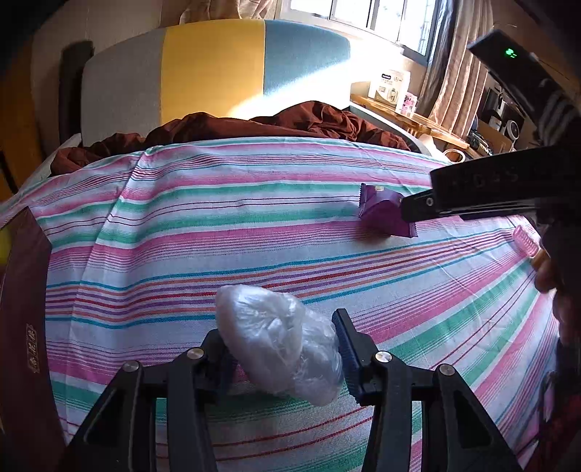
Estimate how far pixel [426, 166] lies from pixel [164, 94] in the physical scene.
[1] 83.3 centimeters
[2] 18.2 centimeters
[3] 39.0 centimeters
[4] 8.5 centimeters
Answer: 1
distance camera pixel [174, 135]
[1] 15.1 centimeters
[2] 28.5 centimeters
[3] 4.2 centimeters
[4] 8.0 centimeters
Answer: 2
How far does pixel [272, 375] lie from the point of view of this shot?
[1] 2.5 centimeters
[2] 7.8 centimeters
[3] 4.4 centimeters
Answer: 2
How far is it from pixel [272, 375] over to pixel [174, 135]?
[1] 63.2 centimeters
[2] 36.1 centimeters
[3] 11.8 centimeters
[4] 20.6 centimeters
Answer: 2
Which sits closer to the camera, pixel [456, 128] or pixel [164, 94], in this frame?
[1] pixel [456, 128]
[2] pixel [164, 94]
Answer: 2
